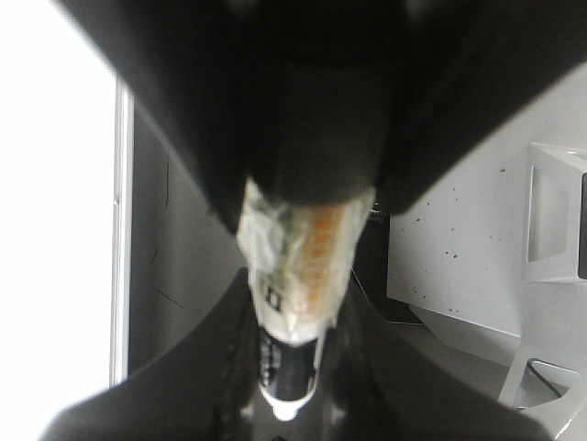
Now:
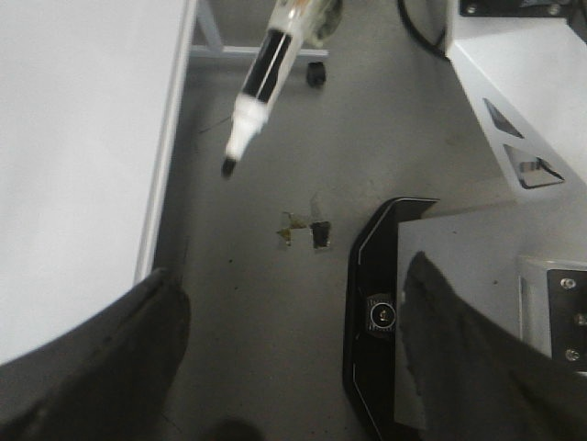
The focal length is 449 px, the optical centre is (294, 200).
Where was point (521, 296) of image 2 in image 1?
[531, 186]
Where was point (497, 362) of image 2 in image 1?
on the gripper
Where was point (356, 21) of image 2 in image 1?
out of view
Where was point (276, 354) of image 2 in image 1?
hidden
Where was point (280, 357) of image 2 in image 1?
hidden
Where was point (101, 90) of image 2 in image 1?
out of view
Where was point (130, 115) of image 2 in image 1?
out of view
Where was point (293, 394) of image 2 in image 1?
hidden
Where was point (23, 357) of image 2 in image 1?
on the gripper
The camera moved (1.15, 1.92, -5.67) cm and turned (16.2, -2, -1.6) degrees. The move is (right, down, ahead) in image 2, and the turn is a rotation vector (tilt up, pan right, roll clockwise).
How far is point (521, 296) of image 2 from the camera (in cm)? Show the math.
In image 1: (531, 186)
Lens distortion: small
Corrected for the turn = (531, 186) rotated by (-16.2, 2, 1.6) degrees = (559, 324)
Disparity in x = 559 - 521 = 38 px
Pixels from centre = 559 - 294 = 265 px
Depth = (focal length × move right - pixels from centre × move ahead) / disparity = (449 × 1.15 - 265 × (-5.67)) / 38 = (516.35 - (-1502.55)) / 38 = 2018.9 / 38 = 53.1 cm
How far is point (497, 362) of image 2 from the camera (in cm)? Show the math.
In image 1: it moves with the camera, so can't triangulate
Depth ≈ 7.5 cm
